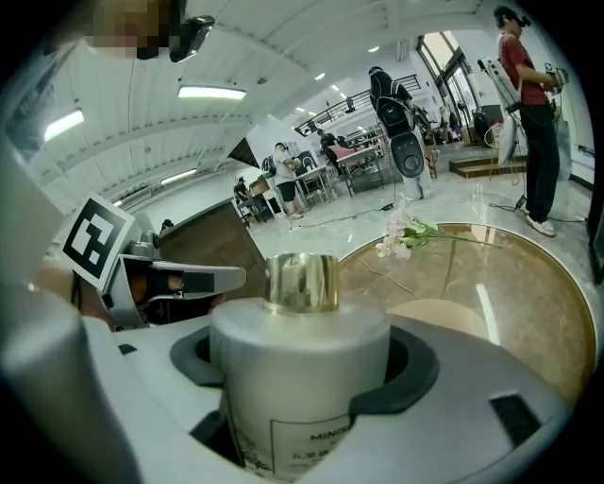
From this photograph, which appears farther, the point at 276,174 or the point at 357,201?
the point at 276,174

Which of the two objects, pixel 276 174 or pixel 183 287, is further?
pixel 276 174

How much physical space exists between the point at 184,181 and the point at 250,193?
7.816ft

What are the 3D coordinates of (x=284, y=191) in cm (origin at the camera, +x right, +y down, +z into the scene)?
(-32.0, -91.5, 271.4)

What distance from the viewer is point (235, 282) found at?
0.143 meters

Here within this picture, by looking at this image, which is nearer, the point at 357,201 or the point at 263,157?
the point at 357,201

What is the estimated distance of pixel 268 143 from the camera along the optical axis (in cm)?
318.0

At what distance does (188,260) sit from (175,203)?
5077 millimetres

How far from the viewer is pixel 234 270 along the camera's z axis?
146 mm

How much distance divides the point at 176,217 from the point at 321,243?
487.2 cm

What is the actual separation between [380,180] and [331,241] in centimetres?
192.9

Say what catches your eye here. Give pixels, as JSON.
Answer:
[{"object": "label", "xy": [308, 449]}]

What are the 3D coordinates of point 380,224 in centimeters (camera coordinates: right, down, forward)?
(81.3, -13.3, 132.0)

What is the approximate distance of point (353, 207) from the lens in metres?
2.080

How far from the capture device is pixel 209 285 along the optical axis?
0.382 feet

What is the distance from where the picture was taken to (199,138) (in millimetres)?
2587

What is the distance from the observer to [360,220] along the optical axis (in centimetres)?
159.1

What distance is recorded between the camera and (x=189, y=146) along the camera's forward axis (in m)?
2.599
